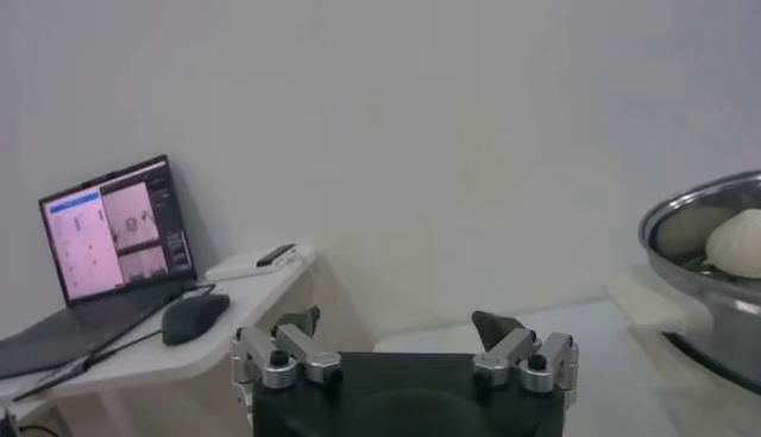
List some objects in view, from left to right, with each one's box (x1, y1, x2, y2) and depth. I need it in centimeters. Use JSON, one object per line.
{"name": "laptop", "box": [0, 156, 196, 378], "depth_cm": 78.3}
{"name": "black computer mouse", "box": [162, 294, 229, 346], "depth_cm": 48.6}
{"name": "small black device", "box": [256, 243, 295, 267], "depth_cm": 66.3}
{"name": "silver metal pot", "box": [639, 171, 761, 387], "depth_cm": 38.8}
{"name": "white bun", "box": [706, 209, 761, 279], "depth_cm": 35.9}

